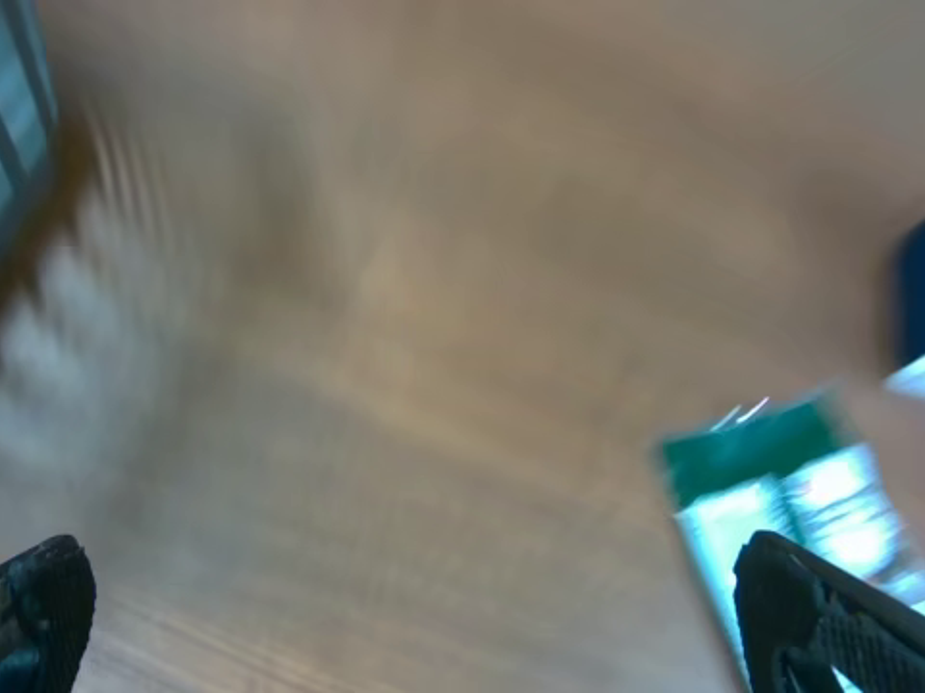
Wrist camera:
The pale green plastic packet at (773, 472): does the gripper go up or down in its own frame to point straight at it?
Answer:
down
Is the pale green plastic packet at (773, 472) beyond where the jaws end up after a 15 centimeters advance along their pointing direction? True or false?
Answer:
true
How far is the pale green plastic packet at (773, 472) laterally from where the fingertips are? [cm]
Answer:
right 20.9
